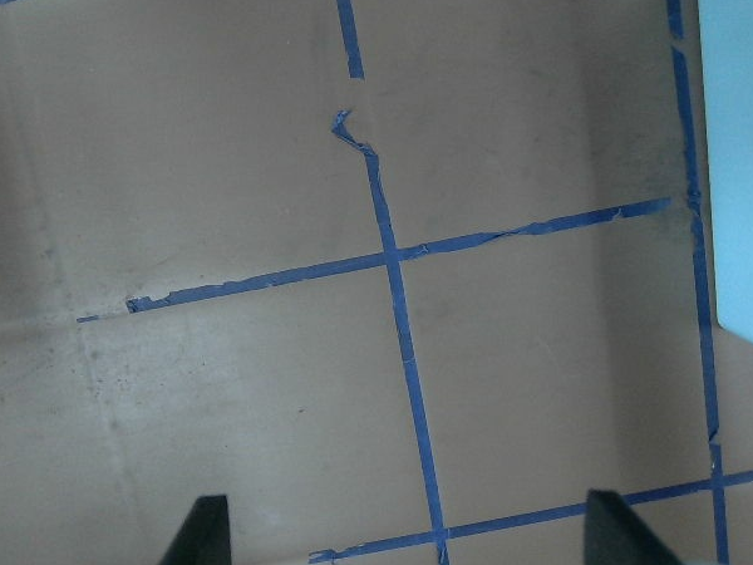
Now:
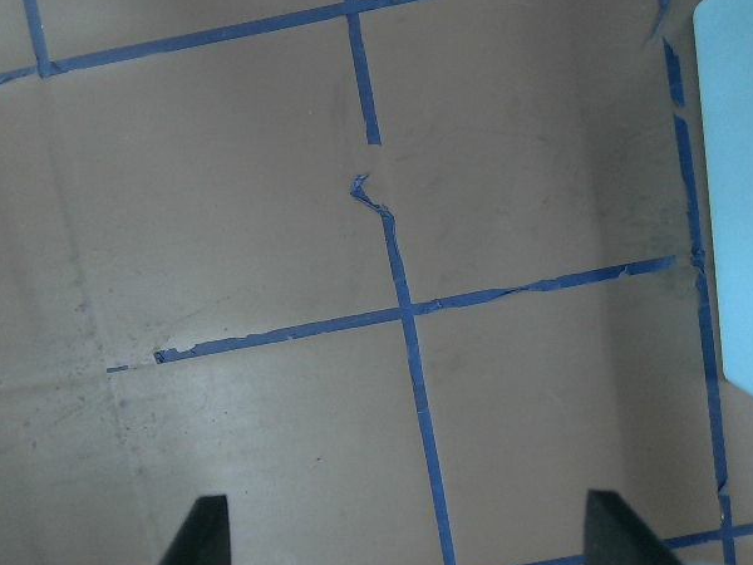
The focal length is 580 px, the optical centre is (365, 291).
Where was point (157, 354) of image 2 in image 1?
[129, 303]
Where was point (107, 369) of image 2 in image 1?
[77, 319]
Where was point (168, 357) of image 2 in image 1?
[141, 306]
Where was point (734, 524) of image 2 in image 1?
[725, 473]
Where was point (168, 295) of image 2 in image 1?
[140, 240]
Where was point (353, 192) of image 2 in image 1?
[335, 130]
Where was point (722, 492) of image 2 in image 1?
[713, 441]
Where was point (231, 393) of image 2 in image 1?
[209, 344]
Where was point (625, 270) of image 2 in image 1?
[619, 212]
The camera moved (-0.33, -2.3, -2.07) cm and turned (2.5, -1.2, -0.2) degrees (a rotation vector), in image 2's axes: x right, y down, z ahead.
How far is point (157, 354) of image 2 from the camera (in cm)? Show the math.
Same point in image 1: (129, 303)
Lens distortion: small
Without the rotation = (129, 303) rotated by (-2.5, 1.2, 0.2) degrees = (143, 327)
Disparity in y = 327 − 354 = -27 px
Pixels from centre = 327 − 291 = 36 px
Depth = (focal length × move down − pixels from centre × move ahead) / disparity = (580 × (-2.3) − 36 × (-2.07)) / (-27) = (-1334 − (-74.52)) / (-27) = -1259.48 / (-27) = 46.6 cm
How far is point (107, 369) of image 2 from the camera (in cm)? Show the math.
Same point in image 1: (77, 319)
Lens distortion: small
Without the rotation = (77, 319) rotated by (-2.5, 1.2, 0.2) degrees = (91, 343)
Disparity in y = 343 − 369 = -26 px
Pixels from centre = 343 − 291 = 52 px
Depth = (focal length × move down − pixels from centre × move ahead) / disparity = (580 × (-2.3) − 52 × (-2.07)) / (-26) = (-1334 − (-107.64)) / (-26) = -1226.36 / (-26) = 47.2 cm
